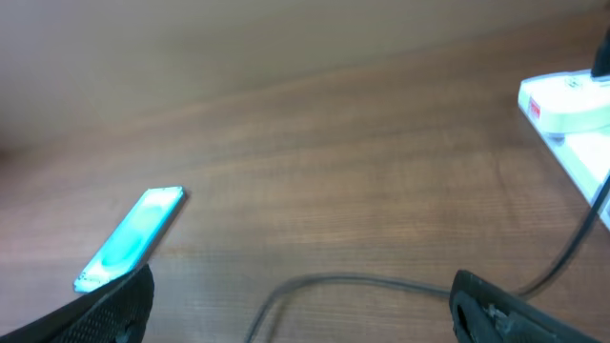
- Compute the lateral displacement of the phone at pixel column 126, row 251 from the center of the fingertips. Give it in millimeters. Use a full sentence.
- The side-to-side move that centers the gripper on the phone at pixel column 126, row 251 is 195 millimeters left.
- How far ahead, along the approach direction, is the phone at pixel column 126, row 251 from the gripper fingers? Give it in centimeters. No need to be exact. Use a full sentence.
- Along the tool axis, the phone at pixel column 126, row 251 sits beyond the tool tip by 20 centimeters.
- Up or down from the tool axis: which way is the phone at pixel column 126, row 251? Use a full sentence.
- To aim directly at the phone at pixel column 126, row 251, the end effector must shift, in its own frame, down.
